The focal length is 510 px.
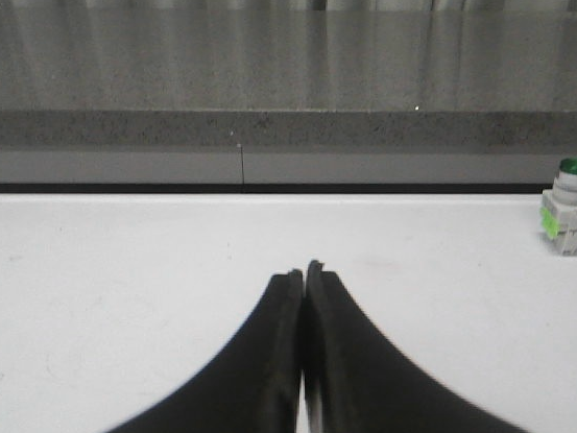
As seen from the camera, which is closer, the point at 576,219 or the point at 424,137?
the point at 576,219

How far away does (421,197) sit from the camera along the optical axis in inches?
20.98

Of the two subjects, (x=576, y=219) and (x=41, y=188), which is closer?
(x=576, y=219)

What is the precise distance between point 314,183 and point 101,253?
0.723 feet

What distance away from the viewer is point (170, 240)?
47.0cm

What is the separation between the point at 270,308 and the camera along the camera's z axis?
105 millimetres

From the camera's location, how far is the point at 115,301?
0.399 metres

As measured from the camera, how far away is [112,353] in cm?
35.4

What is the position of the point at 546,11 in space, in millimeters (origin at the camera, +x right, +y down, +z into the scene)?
(529, -419, 1022)

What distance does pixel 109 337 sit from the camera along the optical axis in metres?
0.367

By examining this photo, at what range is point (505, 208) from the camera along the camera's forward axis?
1.682 ft

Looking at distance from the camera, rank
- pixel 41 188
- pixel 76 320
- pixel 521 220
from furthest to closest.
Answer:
1. pixel 41 188
2. pixel 521 220
3. pixel 76 320

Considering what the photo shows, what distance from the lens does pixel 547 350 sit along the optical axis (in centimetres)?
34.9

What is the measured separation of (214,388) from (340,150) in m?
0.454

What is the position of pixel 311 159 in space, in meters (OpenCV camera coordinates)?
(0.024, -0.059, 0.524)

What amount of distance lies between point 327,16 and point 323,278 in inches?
37.31

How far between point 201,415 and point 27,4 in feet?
3.938

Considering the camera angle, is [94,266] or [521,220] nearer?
[94,266]

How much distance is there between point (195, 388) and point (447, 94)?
51.5cm

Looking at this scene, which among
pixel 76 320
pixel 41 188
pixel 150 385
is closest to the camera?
pixel 150 385

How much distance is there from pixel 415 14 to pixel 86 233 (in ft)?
2.575

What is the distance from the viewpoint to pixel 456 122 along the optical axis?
1.613ft

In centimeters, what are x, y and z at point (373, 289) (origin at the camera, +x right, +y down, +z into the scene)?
(6.7, 5.7, 40.6)
